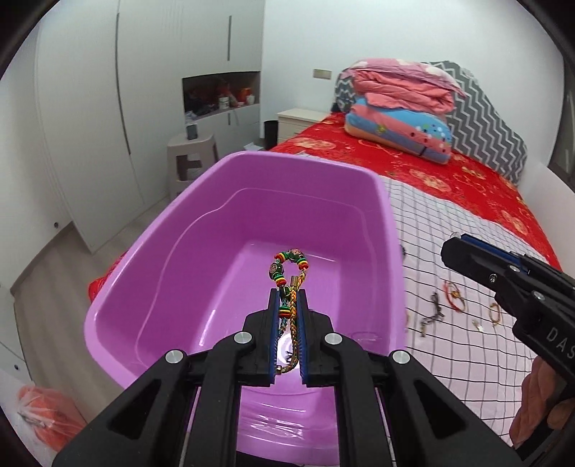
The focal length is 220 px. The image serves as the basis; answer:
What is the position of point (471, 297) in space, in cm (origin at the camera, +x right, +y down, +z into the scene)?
(41.9, 13.1, 36.0)

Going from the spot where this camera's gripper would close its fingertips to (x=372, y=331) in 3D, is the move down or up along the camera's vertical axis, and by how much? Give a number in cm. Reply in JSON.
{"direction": "down", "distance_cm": 4.3}

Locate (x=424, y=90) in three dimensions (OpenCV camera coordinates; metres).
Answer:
(0.717, -0.786, 0.786)

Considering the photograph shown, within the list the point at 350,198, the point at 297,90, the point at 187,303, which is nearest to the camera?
the point at 187,303

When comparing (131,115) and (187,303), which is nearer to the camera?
(187,303)

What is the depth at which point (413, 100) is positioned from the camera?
829mm

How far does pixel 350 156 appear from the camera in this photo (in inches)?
34.48

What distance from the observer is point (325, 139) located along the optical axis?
3.345ft

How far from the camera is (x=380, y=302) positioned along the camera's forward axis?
17.5 cm

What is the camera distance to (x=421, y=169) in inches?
35.10

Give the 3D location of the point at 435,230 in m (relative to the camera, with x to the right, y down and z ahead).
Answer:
(0.420, -0.027, 0.527)

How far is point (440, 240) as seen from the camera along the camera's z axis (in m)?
0.500

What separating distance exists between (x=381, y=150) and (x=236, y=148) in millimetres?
1508

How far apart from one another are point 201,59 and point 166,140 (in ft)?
2.264

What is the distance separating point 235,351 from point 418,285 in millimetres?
432

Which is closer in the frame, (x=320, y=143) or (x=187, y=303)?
(x=187, y=303)

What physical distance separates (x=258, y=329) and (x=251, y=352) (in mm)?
14

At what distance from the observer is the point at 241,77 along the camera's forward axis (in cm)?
183.7

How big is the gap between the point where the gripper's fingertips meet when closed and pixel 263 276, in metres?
0.263

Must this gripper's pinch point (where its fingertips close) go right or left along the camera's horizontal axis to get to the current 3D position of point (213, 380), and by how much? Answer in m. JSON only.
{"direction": "left", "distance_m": 0.023}

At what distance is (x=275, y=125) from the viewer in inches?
74.71

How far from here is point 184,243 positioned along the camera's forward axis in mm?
254

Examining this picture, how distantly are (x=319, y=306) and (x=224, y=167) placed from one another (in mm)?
267

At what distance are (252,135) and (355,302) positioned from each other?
228.8 centimetres

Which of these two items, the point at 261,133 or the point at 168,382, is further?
the point at 261,133

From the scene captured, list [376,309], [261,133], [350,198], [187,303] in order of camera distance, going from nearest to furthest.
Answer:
[376,309]
[187,303]
[350,198]
[261,133]

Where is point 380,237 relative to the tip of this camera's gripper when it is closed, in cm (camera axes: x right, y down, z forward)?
(10.0, -3.8, 9.4)
